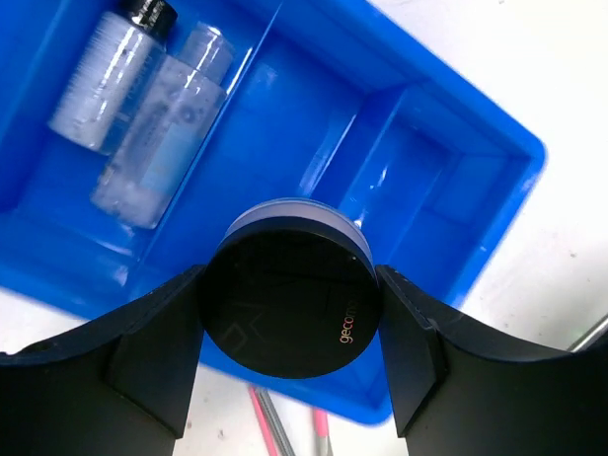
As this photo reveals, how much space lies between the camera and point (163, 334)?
0.101 meters

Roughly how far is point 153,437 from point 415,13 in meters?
0.287

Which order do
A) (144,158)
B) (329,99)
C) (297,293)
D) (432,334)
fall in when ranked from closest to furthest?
(432,334) → (297,293) → (144,158) → (329,99)

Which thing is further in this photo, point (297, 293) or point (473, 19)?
point (473, 19)

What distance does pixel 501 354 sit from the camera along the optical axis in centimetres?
6.2

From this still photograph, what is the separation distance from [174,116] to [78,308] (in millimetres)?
107

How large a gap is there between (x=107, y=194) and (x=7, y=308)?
4.59 inches

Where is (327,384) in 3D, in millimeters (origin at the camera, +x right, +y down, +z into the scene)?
(14, 94, 232)

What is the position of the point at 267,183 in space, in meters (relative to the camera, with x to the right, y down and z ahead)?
(-0.025, -0.030, 0.263)

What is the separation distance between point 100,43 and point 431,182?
0.231m

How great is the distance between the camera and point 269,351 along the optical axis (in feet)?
0.429

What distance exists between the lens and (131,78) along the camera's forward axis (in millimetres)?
200

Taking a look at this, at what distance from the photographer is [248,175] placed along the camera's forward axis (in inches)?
10.18

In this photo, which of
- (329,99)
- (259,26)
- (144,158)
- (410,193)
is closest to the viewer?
(144,158)

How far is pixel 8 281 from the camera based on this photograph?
0.556ft

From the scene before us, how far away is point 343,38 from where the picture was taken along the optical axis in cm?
20.2

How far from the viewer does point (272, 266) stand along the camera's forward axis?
122mm

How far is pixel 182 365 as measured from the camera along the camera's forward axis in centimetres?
11.5

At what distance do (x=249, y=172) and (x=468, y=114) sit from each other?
138 millimetres

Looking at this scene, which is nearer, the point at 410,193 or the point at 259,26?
the point at 259,26

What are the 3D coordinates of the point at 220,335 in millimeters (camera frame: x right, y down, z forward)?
(-28, 36, 130)

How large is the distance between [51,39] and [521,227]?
1.150ft

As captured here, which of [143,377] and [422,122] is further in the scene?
[422,122]
